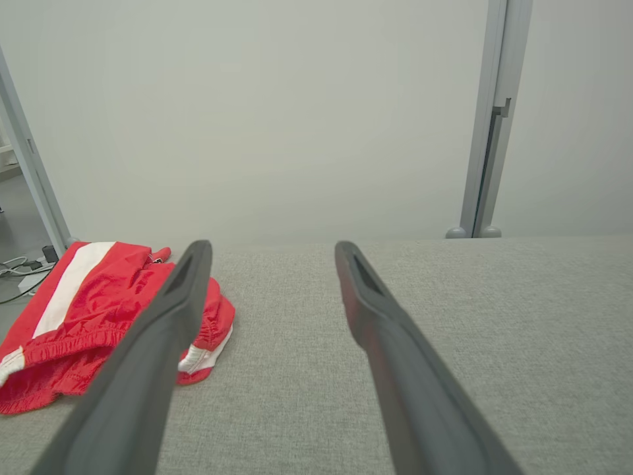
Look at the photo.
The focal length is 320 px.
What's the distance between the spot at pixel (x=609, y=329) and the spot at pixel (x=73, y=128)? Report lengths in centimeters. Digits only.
93
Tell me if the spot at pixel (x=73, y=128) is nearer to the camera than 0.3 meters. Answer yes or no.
No
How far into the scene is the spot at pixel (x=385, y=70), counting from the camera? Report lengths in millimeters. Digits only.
596
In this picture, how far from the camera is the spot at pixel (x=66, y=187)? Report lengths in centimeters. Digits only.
73
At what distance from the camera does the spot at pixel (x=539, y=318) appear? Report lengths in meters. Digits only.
0.29
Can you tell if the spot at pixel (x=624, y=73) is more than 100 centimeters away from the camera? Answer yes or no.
No
